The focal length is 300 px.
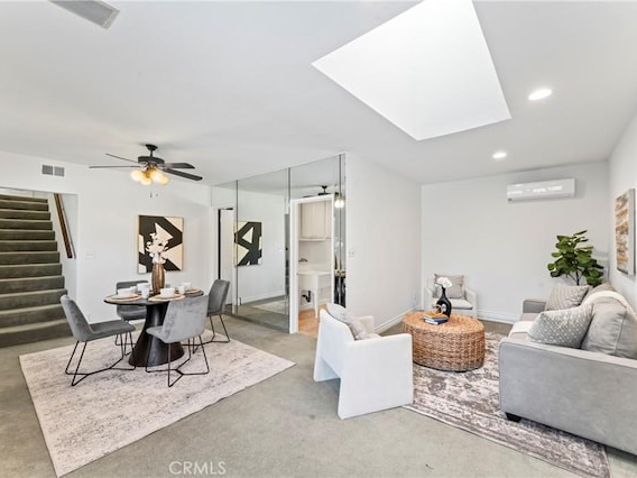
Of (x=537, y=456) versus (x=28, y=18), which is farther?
(x=537, y=456)

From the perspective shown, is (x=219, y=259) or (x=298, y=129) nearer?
(x=298, y=129)

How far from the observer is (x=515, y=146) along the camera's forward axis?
12.3ft

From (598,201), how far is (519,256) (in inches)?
51.3

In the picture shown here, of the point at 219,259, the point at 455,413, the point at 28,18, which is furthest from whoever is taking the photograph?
the point at 219,259

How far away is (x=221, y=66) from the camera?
80.3 inches

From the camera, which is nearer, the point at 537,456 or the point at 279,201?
the point at 537,456

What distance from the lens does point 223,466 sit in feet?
6.08

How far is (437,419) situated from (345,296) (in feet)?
6.07

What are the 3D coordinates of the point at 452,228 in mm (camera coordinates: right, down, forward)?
(2604, -207, 5766)

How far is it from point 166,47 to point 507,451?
3.40 meters

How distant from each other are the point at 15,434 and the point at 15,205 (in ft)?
18.5

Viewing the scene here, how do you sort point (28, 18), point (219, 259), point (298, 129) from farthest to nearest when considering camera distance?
point (219, 259) → point (298, 129) → point (28, 18)

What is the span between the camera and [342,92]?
2372 mm

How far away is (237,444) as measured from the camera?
2.05 metres

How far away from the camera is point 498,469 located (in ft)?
5.98

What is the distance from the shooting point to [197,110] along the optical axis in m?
2.73

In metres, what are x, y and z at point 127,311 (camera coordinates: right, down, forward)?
(-2.49, 0.94, 3.86)

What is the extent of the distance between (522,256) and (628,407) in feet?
12.0

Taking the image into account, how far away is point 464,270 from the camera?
562cm

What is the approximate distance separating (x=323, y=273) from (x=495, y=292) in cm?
308

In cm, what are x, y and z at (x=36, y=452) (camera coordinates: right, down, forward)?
(-187, 142, 196)

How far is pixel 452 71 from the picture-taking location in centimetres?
285
